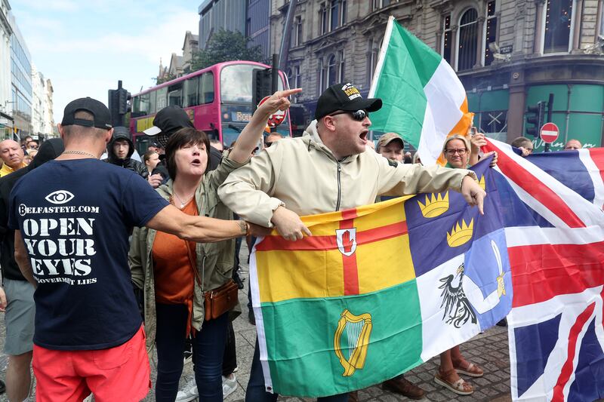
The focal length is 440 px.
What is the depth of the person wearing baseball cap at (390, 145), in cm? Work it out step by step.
Endpoints: (392, 132), (392, 160)
True span: about 29.0 cm
Apparent span = 160 - 132 = 28 px
Depth = focal length * true span / apparent span = 440 * 29.0 / 28 = 455.7 cm
